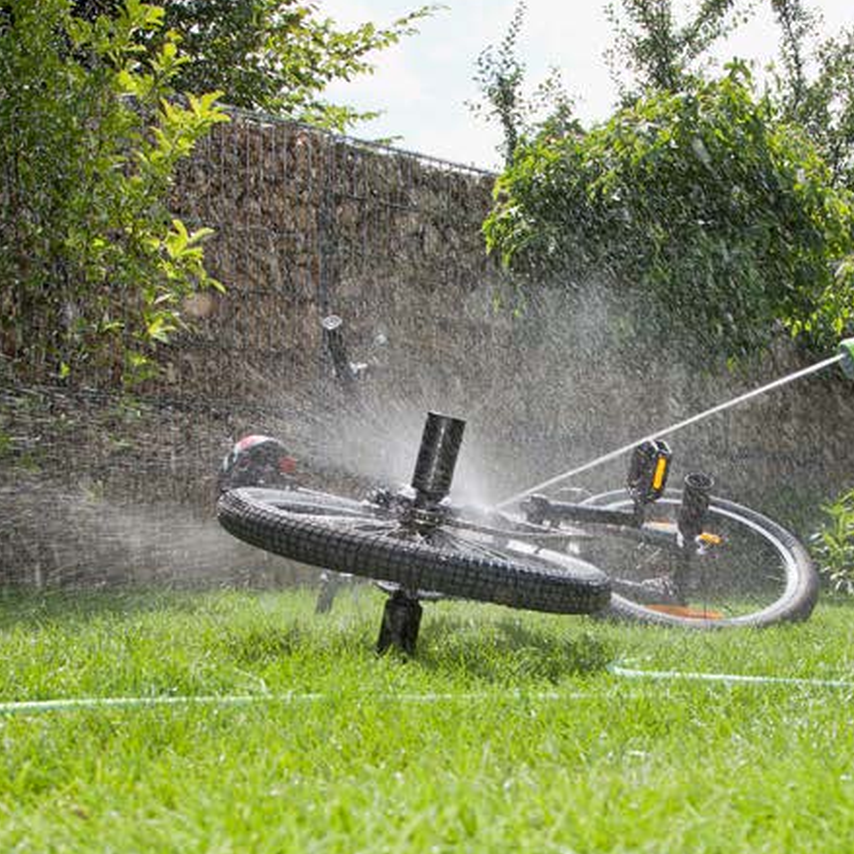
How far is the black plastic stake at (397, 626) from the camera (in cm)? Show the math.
Edge pixels: (399, 588), (385, 655)
True size ≈ 16.6 cm
Apparent size = √((399 - 385)² + (655 - 588)²) = 68 px
Focal length ≈ 1260 px
Distance from the camera = focal length × true size / apparent size = 1260 × 16.6 / 68 = 307.6 cm
